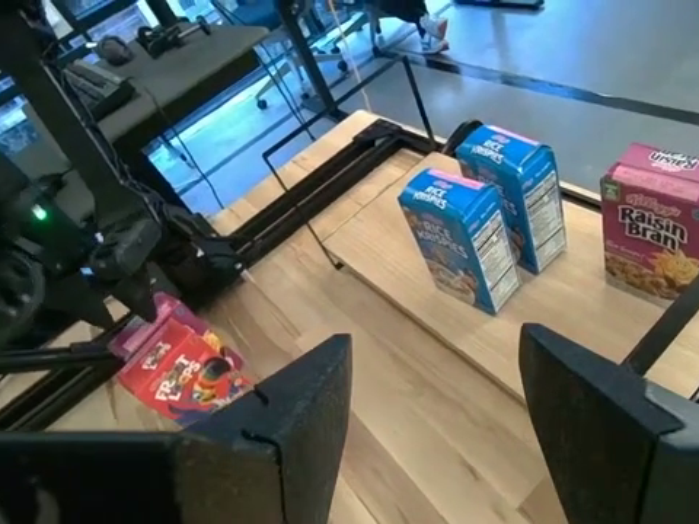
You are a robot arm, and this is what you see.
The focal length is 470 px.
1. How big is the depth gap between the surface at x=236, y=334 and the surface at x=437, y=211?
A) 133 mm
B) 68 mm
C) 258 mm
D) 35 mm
C)
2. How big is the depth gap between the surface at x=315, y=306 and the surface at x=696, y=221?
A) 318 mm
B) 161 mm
A)
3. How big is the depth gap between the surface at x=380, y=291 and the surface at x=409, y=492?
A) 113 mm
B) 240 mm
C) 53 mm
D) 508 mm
A)
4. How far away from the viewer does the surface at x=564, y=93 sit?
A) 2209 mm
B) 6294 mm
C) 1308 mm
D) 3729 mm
A)
